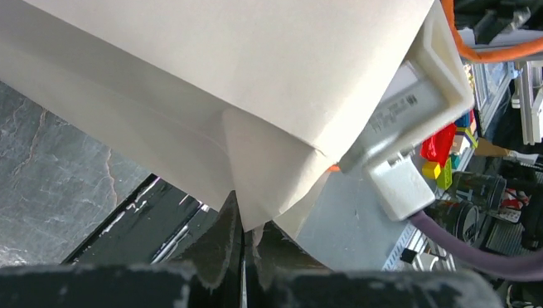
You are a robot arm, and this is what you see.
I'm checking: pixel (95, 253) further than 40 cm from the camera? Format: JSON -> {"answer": false}
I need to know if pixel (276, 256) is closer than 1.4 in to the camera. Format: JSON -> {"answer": false}
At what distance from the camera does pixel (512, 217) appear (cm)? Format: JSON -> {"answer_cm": 359.4}
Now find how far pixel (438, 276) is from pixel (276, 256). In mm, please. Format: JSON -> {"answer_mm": 49}
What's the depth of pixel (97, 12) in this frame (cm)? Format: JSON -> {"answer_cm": 9.0}
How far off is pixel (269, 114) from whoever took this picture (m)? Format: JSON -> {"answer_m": 0.087}
